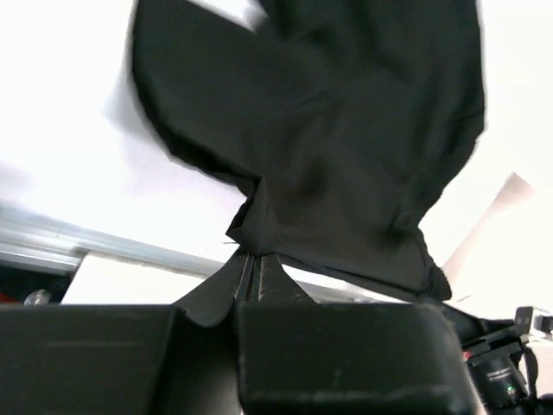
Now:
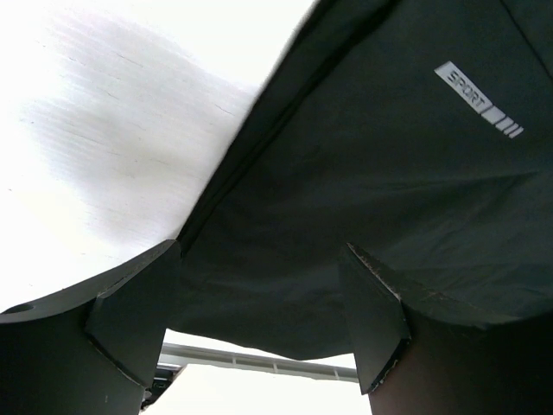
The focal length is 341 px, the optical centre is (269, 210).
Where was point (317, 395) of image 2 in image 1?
hidden
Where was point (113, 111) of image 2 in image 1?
out of view
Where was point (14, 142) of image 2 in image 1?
out of view
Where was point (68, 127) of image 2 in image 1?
out of view
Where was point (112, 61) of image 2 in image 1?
out of view
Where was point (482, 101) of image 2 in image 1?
out of view
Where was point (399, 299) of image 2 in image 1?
on the gripper
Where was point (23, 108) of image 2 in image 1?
out of view
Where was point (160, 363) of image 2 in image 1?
[55, 258]
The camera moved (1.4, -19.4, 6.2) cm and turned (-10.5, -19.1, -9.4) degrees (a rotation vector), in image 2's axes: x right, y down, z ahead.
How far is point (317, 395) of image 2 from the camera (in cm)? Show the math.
Same point in image 1: hidden, so can't triangulate
Estimated depth ≈ 43.7 cm
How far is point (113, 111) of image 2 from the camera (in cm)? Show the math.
Same point in image 1: out of view, so can't triangulate
Estimated depth ≈ 15.7 cm
